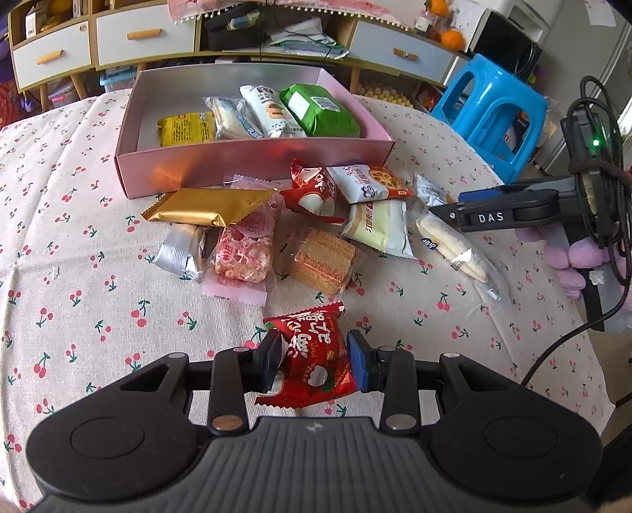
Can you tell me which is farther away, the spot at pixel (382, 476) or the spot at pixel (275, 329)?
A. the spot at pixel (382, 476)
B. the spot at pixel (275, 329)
B. the spot at pixel (275, 329)

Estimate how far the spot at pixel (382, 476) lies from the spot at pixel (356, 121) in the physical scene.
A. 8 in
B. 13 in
B. 13 in

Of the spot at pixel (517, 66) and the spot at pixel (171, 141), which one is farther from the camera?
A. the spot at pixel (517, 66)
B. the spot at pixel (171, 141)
A. the spot at pixel (517, 66)

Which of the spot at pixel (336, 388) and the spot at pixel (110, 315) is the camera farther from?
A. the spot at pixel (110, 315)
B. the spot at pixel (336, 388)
A. the spot at pixel (110, 315)

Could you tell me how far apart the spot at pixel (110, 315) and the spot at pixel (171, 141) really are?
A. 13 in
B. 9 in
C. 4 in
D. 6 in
D. 6 in

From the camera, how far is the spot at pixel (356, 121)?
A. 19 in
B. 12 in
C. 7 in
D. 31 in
B. 12 in

